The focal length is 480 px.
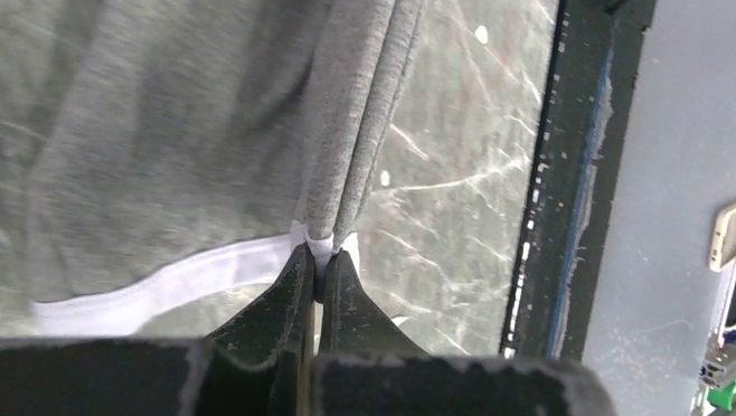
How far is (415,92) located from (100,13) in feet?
0.509

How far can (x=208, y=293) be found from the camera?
0.206 metres

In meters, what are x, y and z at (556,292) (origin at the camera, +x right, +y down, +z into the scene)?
(0.153, 0.068, 0.399)

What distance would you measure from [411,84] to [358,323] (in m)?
0.193

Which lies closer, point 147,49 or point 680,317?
point 147,49

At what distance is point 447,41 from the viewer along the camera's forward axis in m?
0.269

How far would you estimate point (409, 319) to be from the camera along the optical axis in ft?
0.970

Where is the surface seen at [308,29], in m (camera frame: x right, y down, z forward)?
(-0.026, -0.078, 0.208)

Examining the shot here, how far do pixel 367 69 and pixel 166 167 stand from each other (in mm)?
91

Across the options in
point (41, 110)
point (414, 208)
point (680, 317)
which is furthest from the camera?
point (680, 317)

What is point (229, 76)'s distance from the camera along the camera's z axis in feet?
0.635

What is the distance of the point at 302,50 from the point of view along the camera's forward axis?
20.7cm

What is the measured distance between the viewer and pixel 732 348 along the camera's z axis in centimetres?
77.4

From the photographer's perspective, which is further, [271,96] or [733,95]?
[733,95]

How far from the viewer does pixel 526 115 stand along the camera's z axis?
32.8 centimetres

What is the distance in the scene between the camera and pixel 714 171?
1.894ft

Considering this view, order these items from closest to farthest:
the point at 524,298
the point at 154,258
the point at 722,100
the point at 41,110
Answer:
1. the point at 41,110
2. the point at 154,258
3. the point at 524,298
4. the point at 722,100

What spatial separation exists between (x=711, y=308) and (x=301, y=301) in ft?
2.526

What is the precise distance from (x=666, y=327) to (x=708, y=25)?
1.097ft

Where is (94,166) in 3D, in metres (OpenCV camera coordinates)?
(-0.098, -0.015, 0.168)

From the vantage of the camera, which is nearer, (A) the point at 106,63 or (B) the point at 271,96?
(A) the point at 106,63

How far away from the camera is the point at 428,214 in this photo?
0.287 m

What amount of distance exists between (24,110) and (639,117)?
1.454 ft
